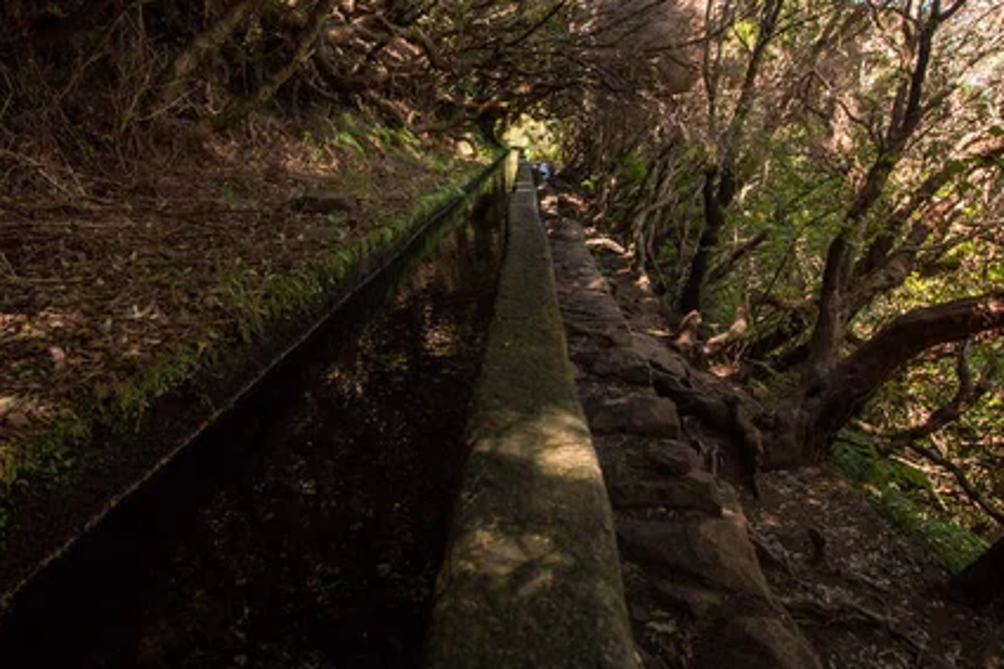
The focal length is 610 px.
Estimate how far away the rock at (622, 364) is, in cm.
338.1
